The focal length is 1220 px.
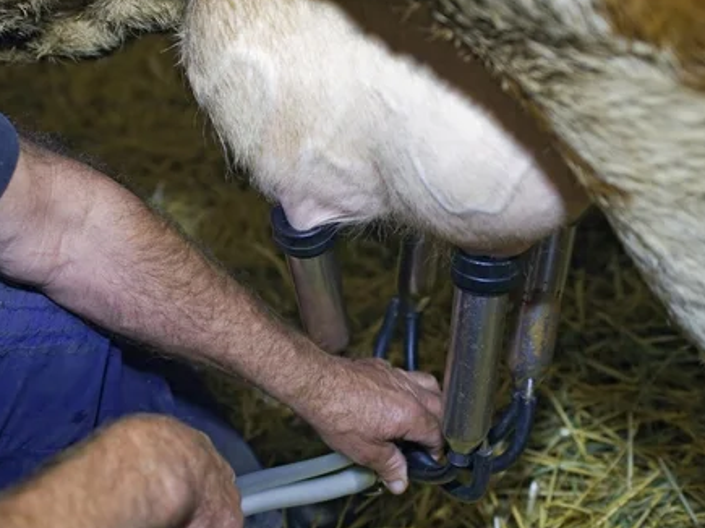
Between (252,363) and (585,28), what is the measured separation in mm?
542

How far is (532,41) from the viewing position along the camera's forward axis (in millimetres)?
900

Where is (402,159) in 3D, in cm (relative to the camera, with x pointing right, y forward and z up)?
(4, 108, 9)

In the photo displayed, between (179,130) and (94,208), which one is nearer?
(94,208)

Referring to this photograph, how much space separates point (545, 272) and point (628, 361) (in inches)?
19.5

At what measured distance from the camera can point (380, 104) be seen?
1.07m

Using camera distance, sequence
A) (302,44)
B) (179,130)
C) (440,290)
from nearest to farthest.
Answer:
(302,44)
(440,290)
(179,130)

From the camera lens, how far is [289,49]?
1.11 meters

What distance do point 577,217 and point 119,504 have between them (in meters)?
0.48

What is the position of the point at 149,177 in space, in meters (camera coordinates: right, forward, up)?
(-0.35, 2.12, 0.15)

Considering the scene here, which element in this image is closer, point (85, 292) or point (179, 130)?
point (85, 292)

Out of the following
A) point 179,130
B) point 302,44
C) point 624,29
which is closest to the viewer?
point 624,29

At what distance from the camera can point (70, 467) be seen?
3.00ft

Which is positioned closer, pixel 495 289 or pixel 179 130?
pixel 495 289

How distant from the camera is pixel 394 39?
41.3 inches

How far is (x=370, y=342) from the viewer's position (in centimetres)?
175

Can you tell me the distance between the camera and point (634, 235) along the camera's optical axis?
978 millimetres

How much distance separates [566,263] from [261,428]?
55 centimetres

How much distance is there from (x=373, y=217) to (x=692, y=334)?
1.11 feet

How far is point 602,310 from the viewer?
1.81 meters

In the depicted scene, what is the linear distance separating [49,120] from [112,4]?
893mm

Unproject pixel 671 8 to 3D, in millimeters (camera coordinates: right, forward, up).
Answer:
(219, 840, 175)

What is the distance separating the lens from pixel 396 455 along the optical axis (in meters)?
1.32
